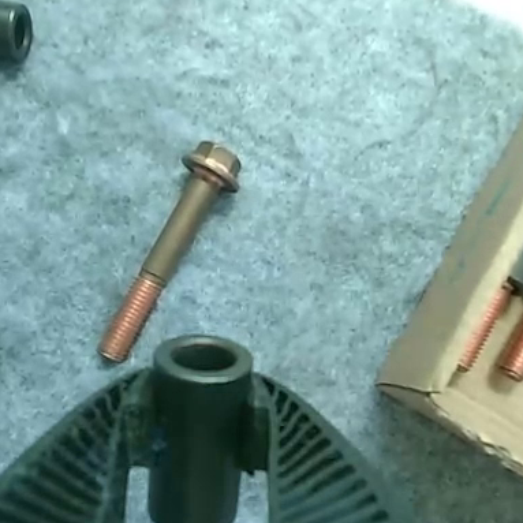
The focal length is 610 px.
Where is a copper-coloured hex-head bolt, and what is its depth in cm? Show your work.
Position in the image: (213, 167)
Edge pixels: (131, 350), (223, 146)
Apparent size = √((223 − 131)² + (350 − 146)²) = 224 px
True size ≈ 7.1 cm
Depth = focal length × true size / apparent size = 610 × 7.1 / 224 = 19.3 cm
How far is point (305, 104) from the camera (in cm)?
21.1
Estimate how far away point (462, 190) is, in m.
0.208
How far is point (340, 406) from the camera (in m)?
0.196
